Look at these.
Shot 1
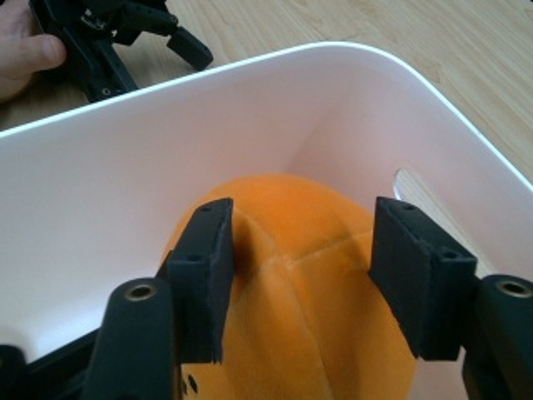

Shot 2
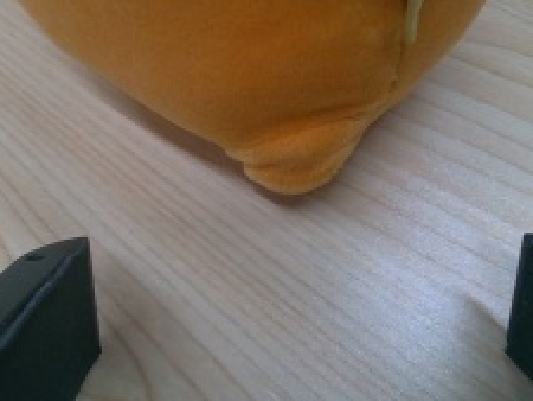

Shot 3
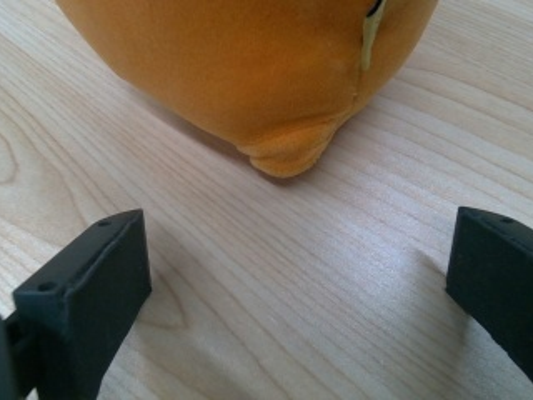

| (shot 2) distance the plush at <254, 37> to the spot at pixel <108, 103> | 6.7 cm |
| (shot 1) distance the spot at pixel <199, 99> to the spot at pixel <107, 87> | 15.8 cm |
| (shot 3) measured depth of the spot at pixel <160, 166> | 12.2 cm |
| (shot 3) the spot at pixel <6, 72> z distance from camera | 14.3 cm |
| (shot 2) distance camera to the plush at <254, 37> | 8.0 cm |
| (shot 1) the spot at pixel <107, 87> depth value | 26.6 cm |
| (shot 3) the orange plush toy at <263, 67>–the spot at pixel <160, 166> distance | 5.9 cm |
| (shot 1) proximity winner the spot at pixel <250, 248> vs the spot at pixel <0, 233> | The spot at pixel <250, 248> |
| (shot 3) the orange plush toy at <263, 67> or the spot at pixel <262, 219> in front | The orange plush toy at <263, 67> |
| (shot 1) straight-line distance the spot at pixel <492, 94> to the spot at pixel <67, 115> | 36.2 cm |
